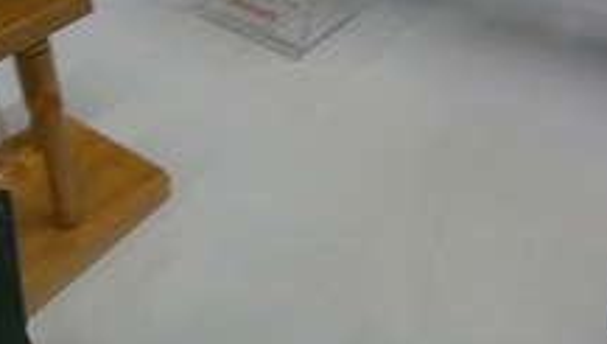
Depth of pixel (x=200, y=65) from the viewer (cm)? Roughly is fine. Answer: 34
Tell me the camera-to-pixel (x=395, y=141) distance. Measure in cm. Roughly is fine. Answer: 31
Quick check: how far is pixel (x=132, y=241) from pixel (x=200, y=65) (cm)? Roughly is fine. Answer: 13
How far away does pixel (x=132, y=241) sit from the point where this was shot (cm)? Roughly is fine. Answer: 24
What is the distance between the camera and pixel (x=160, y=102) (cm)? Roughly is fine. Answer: 31
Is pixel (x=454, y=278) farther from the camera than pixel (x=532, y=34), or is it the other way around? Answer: pixel (x=532, y=34)
